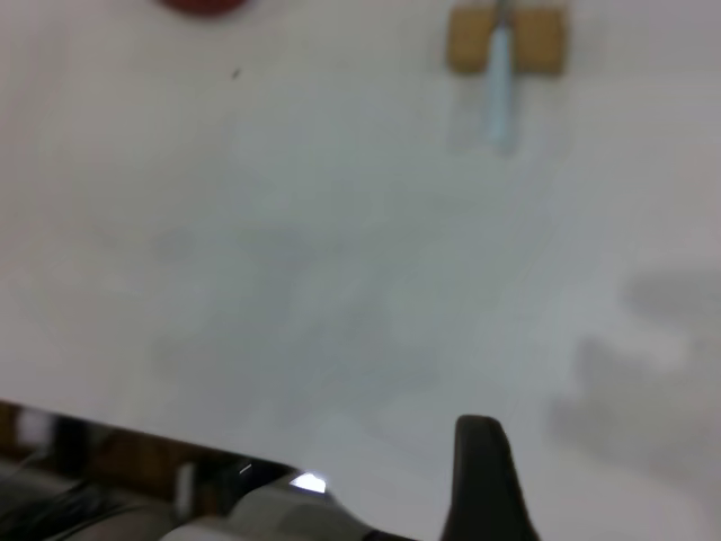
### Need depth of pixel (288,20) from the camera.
The depth is 45.6 cm.

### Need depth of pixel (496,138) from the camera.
The depth is 40.3 cm.

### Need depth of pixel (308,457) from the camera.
The depth is 42.1 cm.

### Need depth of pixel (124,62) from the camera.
The depth is 49.3 cm.

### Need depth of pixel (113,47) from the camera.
The depth is 49.7 cm.

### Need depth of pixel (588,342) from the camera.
The depth is 37.4 cm.

